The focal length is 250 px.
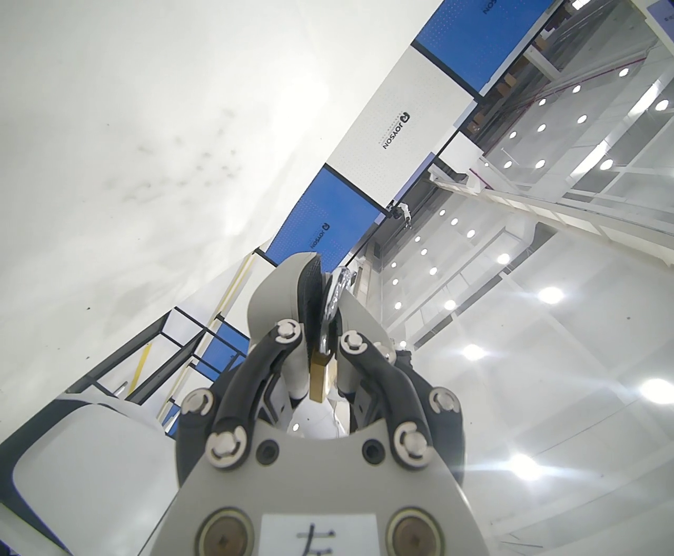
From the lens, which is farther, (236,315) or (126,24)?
(236,315)

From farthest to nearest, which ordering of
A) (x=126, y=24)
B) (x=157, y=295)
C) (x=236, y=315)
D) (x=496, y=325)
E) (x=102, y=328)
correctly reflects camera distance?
(x=496, y=325) > (x=236, y=315) > (x=157, y=295) > (x=102, y=328) > (x=126, y=24)

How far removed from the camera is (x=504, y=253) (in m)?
8.091

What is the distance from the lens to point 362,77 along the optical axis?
1.115 feet

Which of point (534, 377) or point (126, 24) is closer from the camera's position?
point (126, 24)

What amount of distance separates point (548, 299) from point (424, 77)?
279.90 inches

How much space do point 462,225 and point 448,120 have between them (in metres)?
8.160

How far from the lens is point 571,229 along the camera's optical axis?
22.152ft

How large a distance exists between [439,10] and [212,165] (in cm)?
317.1

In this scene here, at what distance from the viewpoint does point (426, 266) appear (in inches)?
383.06

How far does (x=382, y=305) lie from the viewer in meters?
10.304

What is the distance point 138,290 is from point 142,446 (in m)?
0.320

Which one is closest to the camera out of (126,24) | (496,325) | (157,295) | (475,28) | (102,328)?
(126,24)

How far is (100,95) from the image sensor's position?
0.276ft

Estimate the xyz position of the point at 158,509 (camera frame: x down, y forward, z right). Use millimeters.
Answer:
(329, 327, -240)

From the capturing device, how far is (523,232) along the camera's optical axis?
786.3cm

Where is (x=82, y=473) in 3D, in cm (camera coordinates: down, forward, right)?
(26.7, 30.7, -33.6)

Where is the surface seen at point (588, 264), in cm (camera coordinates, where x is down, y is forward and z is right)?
(-35.4, 612.0, 679.9)

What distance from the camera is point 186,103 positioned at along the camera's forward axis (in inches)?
4.80

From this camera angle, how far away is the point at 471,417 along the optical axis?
256.92 inches

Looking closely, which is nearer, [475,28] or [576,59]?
[475,28]

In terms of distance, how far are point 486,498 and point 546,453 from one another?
1708 millimetres

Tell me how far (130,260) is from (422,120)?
297.1cm
